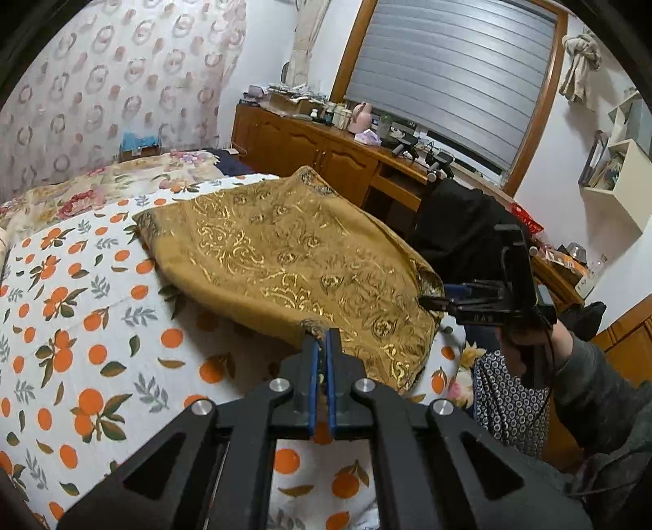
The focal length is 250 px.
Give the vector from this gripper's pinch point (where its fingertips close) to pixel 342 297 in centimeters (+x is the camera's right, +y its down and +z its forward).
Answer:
(1.9, -0.9, 11.9)

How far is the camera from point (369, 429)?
0.064m

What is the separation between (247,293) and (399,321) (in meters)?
0.152

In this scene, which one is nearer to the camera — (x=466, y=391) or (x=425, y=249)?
(x=466, y=391)

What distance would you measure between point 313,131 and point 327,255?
4.707ft

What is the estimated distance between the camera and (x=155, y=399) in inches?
5.64

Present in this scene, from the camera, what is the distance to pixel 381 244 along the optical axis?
13.08 inches

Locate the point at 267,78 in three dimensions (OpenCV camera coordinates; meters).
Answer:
(-0.530, -1.828, 1.819)

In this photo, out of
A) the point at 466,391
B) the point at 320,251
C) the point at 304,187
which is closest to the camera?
the point at 320,251

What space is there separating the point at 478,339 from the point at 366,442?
563 millimetres

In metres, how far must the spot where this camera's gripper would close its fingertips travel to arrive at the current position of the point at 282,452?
0.106

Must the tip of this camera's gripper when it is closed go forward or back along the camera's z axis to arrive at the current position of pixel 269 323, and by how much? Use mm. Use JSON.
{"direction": "forward", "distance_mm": 30}

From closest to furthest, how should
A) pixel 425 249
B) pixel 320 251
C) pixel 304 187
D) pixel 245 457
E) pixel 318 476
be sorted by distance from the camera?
1. pixel 245 457
2. pixel 318 476
3. pixel 320 251
4. pixel 304 187
5. pixel 425 249

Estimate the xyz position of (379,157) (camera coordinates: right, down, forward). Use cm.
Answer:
(29.9, -60.3, 122.1)

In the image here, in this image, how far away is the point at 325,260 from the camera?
0.293 meters

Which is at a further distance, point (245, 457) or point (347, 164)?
point (347, 164)

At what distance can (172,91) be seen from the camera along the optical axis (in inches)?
51.38

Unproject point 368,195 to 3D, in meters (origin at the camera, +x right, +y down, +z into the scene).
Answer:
(0.253, -0.427, 1.369)

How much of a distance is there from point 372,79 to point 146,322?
6.740 feet

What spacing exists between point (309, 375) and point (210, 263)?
203mm

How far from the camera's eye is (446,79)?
1132mm

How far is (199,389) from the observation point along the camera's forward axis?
0.540 ft

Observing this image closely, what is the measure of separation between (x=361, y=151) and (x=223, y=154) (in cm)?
82.1

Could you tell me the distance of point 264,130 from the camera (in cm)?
172.3

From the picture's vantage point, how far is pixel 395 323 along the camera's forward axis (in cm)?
24.1

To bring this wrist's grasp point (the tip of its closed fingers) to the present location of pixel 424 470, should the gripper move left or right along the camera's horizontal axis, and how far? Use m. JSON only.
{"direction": "right", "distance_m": 0.024}

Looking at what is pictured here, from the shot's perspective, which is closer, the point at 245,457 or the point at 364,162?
the point at 245,457
